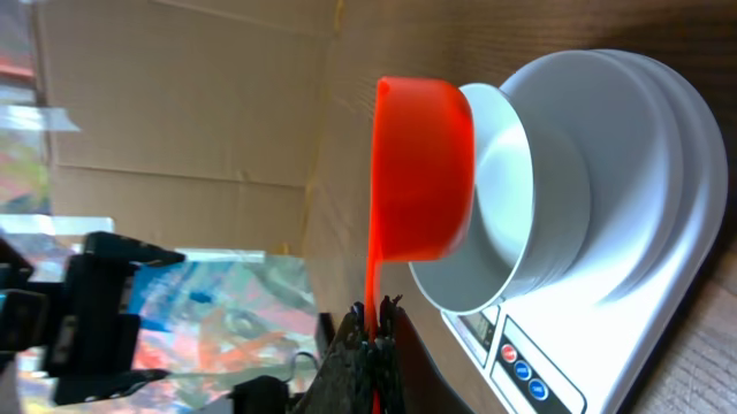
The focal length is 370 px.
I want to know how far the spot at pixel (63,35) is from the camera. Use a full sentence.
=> The distance between the camera and the spot at pixel (63,35) comes out to 29.9 inches.
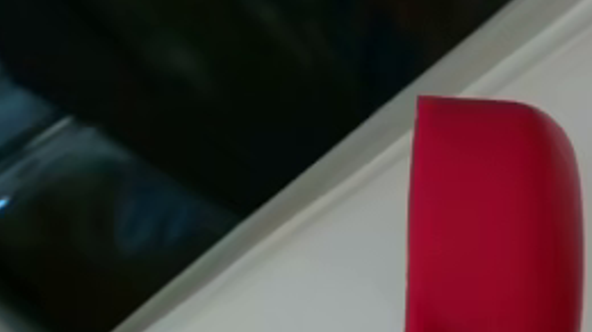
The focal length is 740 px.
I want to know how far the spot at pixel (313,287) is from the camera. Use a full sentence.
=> The distance between the camera and the spot at pixel (313,287) comes out to 21.3 inches.
